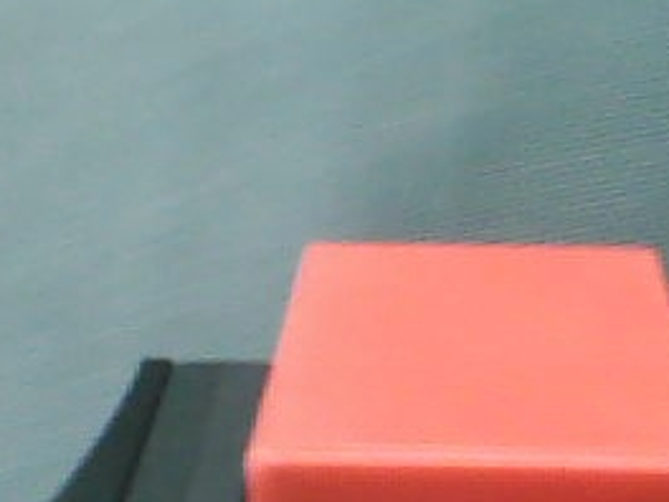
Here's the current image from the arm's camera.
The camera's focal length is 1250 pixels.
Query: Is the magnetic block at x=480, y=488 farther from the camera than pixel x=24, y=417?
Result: No.
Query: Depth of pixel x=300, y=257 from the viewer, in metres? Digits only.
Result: 0.245
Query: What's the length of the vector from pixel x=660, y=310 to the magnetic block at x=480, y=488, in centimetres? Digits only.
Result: 2.6
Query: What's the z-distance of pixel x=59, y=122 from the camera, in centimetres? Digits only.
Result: 25.6
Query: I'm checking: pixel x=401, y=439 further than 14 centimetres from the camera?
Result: No.
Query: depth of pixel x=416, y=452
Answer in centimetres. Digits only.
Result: 8.9
